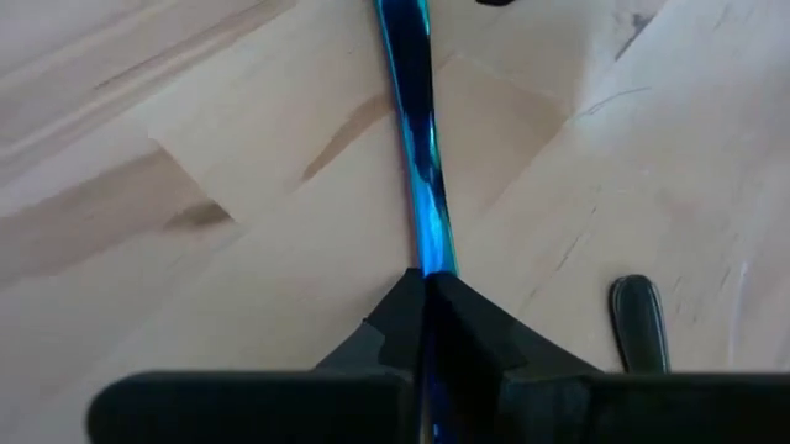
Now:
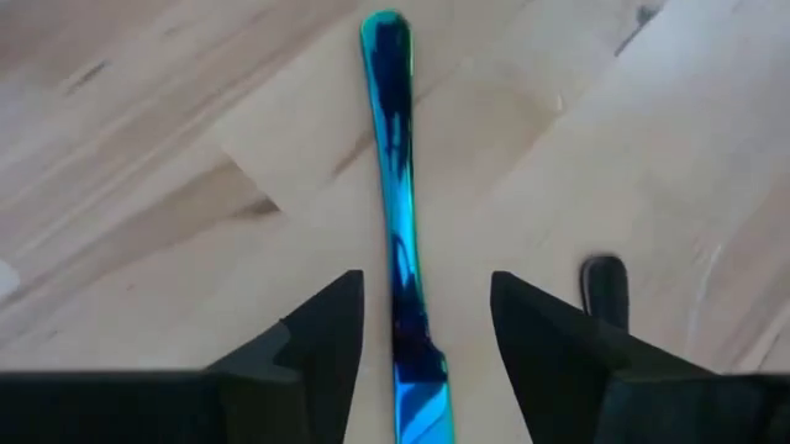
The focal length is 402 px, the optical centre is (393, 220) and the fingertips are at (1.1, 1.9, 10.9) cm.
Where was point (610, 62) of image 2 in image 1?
[611, 67]
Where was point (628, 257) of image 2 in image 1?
[657, 277]
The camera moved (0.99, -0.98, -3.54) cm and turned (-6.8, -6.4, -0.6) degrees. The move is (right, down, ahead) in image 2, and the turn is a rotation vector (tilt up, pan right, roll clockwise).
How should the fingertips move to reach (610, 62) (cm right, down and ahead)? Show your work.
Same point in image 1: (611, 67)
Lens distortion: small
With the camera's turn undone = (611, 67) rotated by (6.8, 6.4, 0.6) degrees = (690, -2)
Disparity in x = 690 - 610 = 80 px
Pixels from centre = 690 - 393 = 297 px
Depth = (focal length × move right - pixels from centre × move ahead) / disparity = (402 × 0.99 - 297 × (-3.54)) / 80 = (397.98 - (-1051.38)) / 80 = 1449.36 / 80 = 18.1 cm
Right of the camera ≈ 9.9 cm
Down from the camera ≈ -7.2 cm
Offset = (right, down, depth) - fingertips = (9.9, -7.2, 18.1) - (1.1, 1.9, 10.9) = (8.8, -9.1, 7.2) cm
If I closed now, would that point be between the fingertips? no
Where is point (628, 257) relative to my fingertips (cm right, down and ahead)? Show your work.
Same point in image 1: (657, 277)
Lens distortion: small
With the camera's turn undone = (657, 277) rotated by (6.8, 6.4, 0.6) degrees = (723, 235)
Disparity in x = 723 - 628 = 95 px
Pixels from centre = 723 - 393 = 330 px
Depth = (focal length × move right - pixels from centre × move ahead) / disparity = (402 × 0.99 - 330 × (-3.54)) / 95 = (397.98 - (-1168.2)) / 95 = 1566.18 / 95 = 16.5 cm
Right of the camera ≈ 9.8 cm
Down from the camera ≈ 1.5 cm
Offset = (right, down, depth) - fingertips = (9.8, 1.5, 16.5) - (1.1, 1.9, 10.9) = (8.7, -0.4, 5.6) cm
If I closed now, would that point be between the fingertips? no
